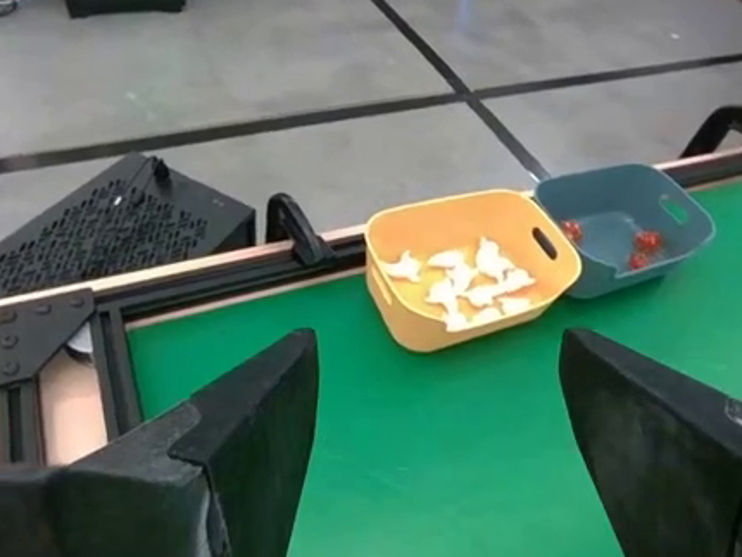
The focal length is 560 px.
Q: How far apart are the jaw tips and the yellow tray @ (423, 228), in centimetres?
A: Roughly 35cm
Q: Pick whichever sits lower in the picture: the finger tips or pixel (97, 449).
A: Pixel (97, 449)
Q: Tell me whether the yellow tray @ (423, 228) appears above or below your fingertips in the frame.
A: Above
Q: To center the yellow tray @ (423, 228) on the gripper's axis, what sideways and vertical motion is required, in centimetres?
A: Right: 2cm, down: 8cm
